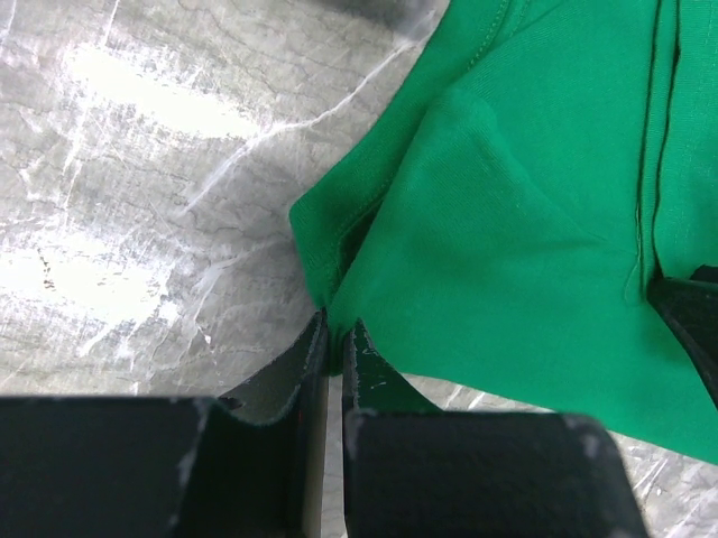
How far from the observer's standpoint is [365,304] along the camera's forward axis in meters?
0.16

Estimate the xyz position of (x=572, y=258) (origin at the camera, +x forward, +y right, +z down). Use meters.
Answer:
(0.184, 0.091, -0.006)

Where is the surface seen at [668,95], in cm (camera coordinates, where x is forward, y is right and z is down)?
(18.2, 13.0, -7.4)

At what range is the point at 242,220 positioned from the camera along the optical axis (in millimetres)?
148

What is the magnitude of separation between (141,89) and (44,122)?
0.03 m

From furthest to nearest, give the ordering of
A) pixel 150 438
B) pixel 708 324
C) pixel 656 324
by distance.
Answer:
pixel 656 324, pixel 708 324, pixel 150 438

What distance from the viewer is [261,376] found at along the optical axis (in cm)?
9.1

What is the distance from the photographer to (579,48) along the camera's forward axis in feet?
0.55

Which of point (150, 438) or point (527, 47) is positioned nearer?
point (150, 438)

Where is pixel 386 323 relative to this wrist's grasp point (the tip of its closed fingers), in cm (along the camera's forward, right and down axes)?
(1.5, 1.7, 0.2)

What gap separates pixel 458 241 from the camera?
0.540ft

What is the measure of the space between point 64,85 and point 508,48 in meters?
0.15

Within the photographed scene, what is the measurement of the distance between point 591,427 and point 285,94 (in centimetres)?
13.7

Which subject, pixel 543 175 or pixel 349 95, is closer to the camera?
pixel 349 95

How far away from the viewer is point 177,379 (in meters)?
0.15

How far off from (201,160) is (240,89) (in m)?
0.03

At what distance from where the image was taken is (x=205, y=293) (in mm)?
150

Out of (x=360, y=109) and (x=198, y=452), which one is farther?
(x=360, y=109)

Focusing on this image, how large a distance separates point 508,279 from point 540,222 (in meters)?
0.03

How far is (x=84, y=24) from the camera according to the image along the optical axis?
0.12 meters

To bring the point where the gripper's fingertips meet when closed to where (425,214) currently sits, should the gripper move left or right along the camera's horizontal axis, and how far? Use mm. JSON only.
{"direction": "right", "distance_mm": 31}

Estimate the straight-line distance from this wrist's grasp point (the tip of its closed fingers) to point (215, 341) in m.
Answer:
0.04

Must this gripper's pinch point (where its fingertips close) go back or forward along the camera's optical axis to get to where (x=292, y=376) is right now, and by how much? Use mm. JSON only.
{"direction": "back", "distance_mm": 58}

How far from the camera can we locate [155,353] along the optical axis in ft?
0.49

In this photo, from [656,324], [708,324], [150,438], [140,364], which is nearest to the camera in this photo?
[150,438]

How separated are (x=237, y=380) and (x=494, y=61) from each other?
0.486 ft

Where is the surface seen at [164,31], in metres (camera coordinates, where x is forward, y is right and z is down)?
(0.130, -0.058, -0.072)
